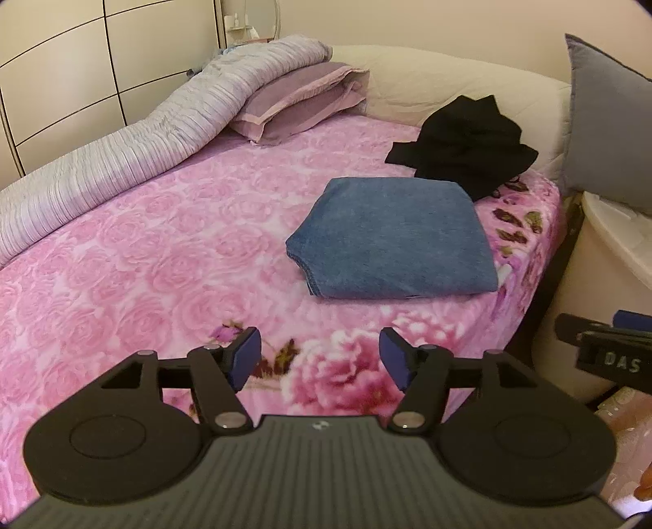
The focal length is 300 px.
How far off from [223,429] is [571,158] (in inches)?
32.63

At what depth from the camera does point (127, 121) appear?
166.2 centimetres

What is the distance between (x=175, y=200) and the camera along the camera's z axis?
640mm

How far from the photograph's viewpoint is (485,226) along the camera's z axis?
1.489 ft

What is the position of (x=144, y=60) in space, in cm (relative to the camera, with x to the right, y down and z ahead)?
(-120.0, -139.9, 151.6)

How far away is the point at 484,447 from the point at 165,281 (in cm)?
46.8

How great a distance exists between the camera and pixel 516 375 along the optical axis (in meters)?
0.073

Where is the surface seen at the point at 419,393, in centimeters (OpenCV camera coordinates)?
(2.6, 3.4, 7.1)

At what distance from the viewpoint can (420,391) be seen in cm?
7.2

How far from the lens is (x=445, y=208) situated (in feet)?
1.319

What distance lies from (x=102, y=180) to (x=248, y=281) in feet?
1.936

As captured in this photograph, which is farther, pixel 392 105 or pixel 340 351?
pixel 392 105

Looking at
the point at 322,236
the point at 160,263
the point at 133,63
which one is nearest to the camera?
the point at 322,236

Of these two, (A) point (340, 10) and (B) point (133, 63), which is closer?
(A) point (340, 10)

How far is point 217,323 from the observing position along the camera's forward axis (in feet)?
1.162

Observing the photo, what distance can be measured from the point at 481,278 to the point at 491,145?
1.174 feet

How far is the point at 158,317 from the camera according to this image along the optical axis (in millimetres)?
371
